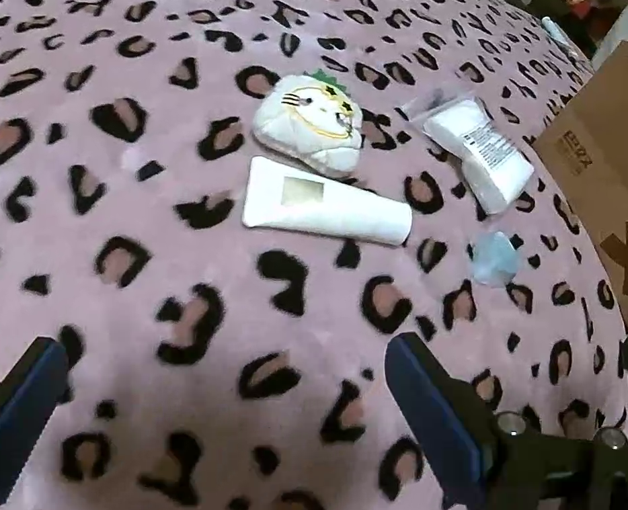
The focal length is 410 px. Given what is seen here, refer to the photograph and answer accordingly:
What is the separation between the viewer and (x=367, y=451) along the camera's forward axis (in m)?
0.209

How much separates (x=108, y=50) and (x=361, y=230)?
0.241 metres

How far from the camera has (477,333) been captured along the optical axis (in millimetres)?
265

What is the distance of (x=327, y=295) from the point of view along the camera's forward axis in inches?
9.58

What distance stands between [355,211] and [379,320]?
0.220ft

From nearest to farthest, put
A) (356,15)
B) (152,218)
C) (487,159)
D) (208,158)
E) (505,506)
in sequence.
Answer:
(505,506) < (152,218) < (208,158) < (487,159) < (356,15)

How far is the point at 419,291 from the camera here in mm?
265

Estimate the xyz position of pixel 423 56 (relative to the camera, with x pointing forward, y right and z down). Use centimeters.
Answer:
(38.7, 12.3, -20.0)

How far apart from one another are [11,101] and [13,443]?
0.268 meters

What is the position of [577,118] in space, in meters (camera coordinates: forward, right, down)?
(0.326, 0.262, -0.120)

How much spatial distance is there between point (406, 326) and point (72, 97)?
0.274 m

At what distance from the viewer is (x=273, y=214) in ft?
0.786

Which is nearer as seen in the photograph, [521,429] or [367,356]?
[521,429]

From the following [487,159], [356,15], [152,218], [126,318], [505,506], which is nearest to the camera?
[505,506]

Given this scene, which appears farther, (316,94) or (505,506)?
(316,94)

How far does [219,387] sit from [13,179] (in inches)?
7.08

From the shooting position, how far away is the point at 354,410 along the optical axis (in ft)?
0.713

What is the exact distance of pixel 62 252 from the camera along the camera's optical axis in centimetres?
20.1

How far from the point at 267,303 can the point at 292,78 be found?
151 mm

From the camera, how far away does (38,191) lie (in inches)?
8.23

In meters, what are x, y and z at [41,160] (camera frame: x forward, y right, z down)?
(0.217, -0.171, -0.059)

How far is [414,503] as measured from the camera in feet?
0.674

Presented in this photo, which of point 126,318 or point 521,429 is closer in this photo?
point 521,429
